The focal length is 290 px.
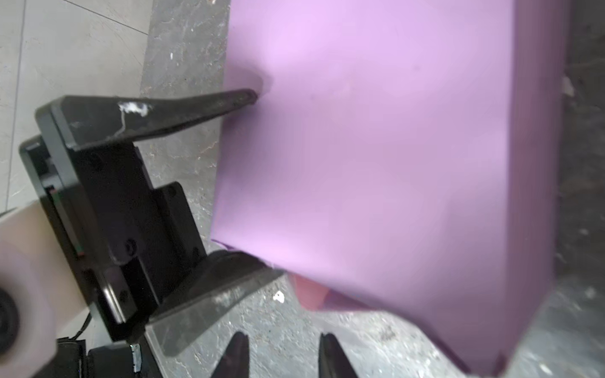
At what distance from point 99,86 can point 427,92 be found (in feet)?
2.221

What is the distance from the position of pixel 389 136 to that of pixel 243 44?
9.9 centimetres

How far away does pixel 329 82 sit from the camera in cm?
10.0

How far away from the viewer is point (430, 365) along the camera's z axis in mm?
148

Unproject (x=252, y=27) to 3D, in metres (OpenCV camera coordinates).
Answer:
(-0.025, -0.075, 0.138)

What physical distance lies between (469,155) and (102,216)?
5.50 inches

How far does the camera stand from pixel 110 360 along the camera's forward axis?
1.254 ft

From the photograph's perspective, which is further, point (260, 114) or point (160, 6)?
point (160, 6)

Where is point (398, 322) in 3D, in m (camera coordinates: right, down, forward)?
(0.051, 0.068, 0.161)

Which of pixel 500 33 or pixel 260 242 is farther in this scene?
pixel 260 242

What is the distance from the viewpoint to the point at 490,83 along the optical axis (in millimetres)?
65

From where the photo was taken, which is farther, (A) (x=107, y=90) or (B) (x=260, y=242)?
(A) (x=107, y=90)

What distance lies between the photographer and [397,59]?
0.082 meters

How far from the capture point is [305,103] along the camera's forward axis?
0.107 meters

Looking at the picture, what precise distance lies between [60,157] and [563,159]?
0.667 ft

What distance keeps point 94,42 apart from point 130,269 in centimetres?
58.7

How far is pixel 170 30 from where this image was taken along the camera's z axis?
429 mm

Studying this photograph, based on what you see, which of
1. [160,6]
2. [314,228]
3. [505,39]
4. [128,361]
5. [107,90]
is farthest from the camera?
[107,90]

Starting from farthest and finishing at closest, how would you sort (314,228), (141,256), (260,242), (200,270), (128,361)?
(128,361) > (200,270) > (141,256) > (260,242) > (314,228)

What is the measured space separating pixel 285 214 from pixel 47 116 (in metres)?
0.104

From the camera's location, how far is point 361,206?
0.278 feet

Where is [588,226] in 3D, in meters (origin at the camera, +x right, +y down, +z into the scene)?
(0.105, 0.013, 0.113)

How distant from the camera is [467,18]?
0.070m
